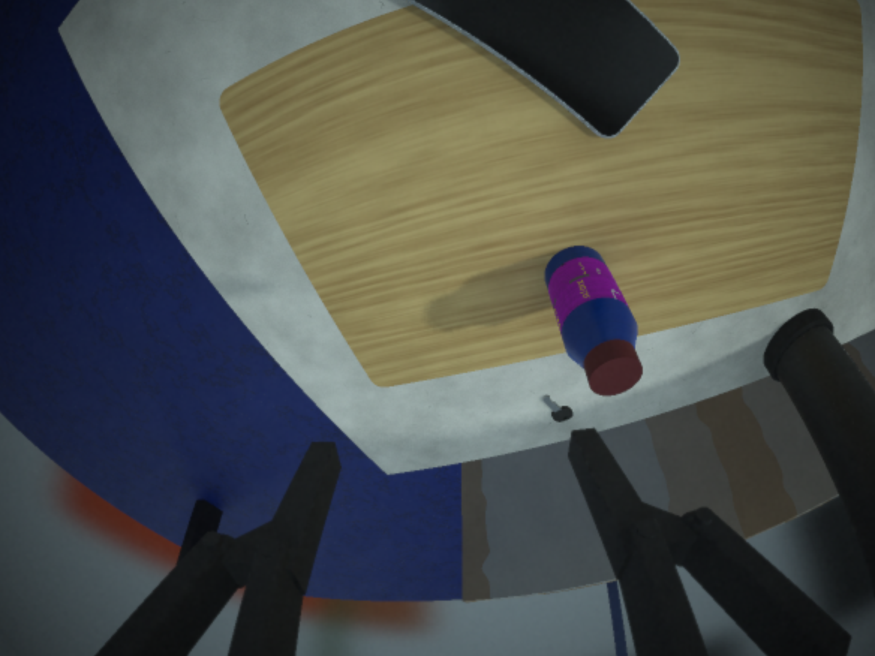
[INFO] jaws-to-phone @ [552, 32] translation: right: 0.05 meters, then up: 0.15 meters, then forward: 0.11 meters
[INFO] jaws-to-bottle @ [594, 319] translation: right: 0.08 meters, then up: 0.00 meters, then forward: 0.10 meters
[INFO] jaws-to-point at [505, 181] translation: right: 0.04 meters, then up: 0.07 meters, then forward: 0.15 meters
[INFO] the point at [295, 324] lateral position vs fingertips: left: 0.12 meters
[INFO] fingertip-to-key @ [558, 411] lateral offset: right: 0.11 meters
